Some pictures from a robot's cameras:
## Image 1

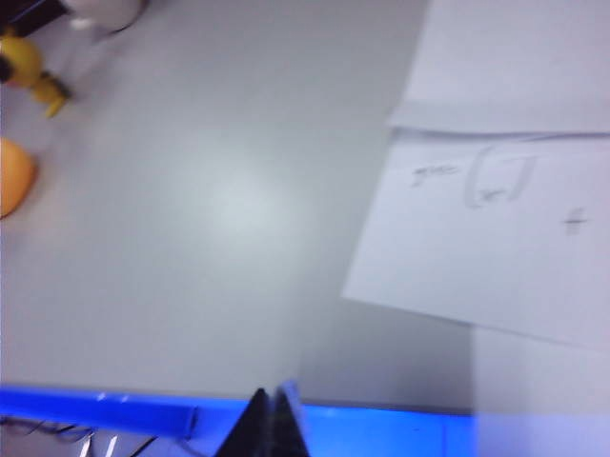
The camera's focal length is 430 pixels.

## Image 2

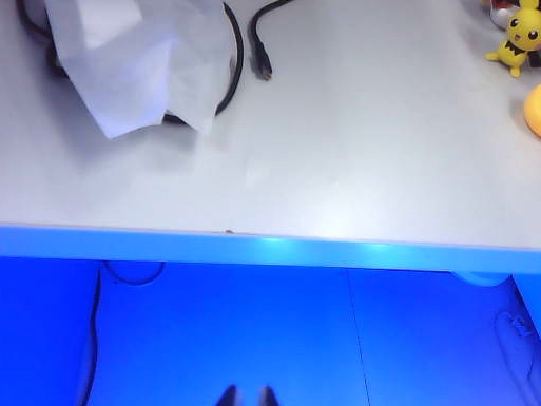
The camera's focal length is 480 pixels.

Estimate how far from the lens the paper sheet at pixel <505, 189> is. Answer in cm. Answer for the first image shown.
Its depth is about 13.6 centimeters.
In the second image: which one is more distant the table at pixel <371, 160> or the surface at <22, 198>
The table at pixel <371, 160> lies farther out.
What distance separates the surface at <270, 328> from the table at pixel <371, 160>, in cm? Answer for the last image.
Close to 31.4 centimeters.
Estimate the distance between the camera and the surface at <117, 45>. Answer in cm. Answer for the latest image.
That's 24.7 centimeters.
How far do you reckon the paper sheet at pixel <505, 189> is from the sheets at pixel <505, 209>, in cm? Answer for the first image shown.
They're about 0.7 centimeters apart.
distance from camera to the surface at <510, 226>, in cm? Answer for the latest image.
Somewhere near 27.7 centimeters.
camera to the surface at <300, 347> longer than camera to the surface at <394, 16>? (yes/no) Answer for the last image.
Yes.
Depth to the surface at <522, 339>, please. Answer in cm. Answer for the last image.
Close to 59.3 centimeters.
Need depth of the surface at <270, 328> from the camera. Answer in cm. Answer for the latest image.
About 54.8 centimeters from the camera.
